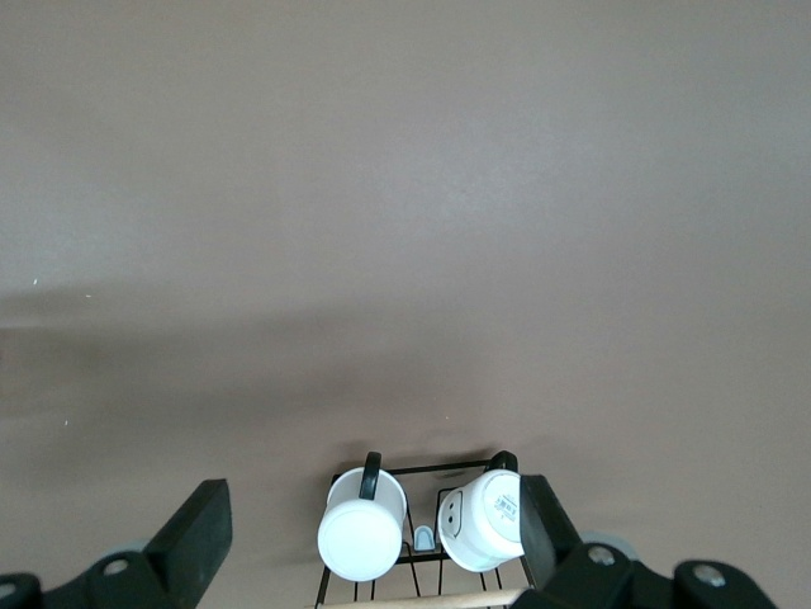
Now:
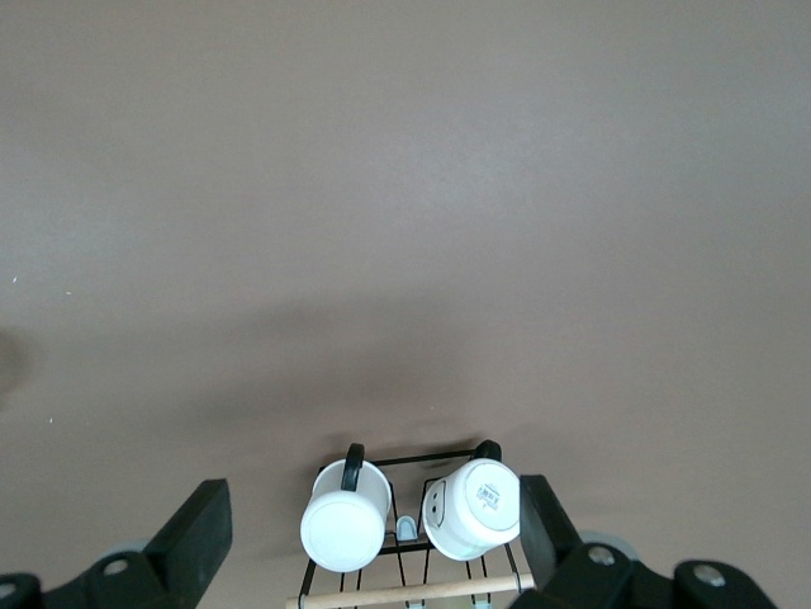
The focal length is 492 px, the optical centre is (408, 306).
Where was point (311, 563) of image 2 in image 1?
[326, 572]
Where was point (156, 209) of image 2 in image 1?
[178, 215]
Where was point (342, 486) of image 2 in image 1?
[360, 494]
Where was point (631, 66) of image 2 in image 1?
[652, 82]
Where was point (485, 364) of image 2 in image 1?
[502, 375]
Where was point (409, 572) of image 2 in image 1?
[424, 583]
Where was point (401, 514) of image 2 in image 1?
[417, 524]
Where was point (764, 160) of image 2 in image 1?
[782, 177]
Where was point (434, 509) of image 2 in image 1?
[450, 519]
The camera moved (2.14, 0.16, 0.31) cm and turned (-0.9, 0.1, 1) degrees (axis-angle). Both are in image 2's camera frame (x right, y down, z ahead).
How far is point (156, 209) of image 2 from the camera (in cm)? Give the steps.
Match in image 1: (178, 215)
Lens distortion: small
With the camera's turn undone = (178, 215) rotated by (0.9, -0.1, -1) degrees = (175, 211)
Shift in x = 175 - 156 = 19 px
Pixels from centre = 175 - 408 = -233 px
Depth = (focal length * move right - pixels from centre * move ahead) / shift = (492 * 2.14 - (-233) * 0.31) / 19 = (1052.88 - (-72.23)) / 19 = 1125.11 / 19 = 59.2 cm
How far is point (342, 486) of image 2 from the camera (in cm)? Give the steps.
Match in image 1: (360, 494)
Lens distortion: small
With the camera's turn undone = (360, 494) rotated by (0.9, -0.1, -1) degrees = (363, 486)
Shift in x = 363 - 342 = 21 px
Pixels from centre = 363 - 408 = -45 px
Depth = (focal length * move right - pixels from centre * move ahead) / shift = (492 * 2.14 - (-45) * 0.31) / 21 = (1052.88 - (-13.95)) / 21 = 1066.83 / 21 = 50.8 cm
